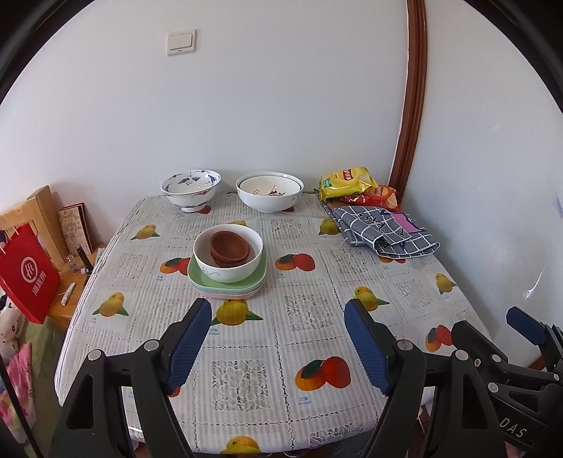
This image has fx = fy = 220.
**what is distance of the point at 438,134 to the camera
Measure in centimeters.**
Roughly 53 cm.

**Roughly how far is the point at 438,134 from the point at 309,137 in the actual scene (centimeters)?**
Roughly 48 cm.

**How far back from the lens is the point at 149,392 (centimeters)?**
The point at 149,392 sits about 5 cm away.

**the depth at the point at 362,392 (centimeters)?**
24 cm from the camera.

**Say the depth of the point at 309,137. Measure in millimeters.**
I'd estimate 666 mm.

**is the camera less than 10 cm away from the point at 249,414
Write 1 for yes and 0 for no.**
0

